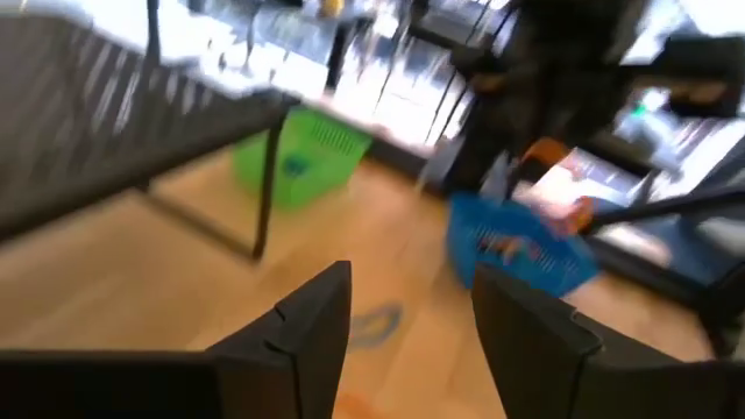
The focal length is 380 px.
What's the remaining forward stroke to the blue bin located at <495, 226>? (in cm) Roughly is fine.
35cm or so.
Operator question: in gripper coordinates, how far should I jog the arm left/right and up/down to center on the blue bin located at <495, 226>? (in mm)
It's 142mm right and 126mm down.
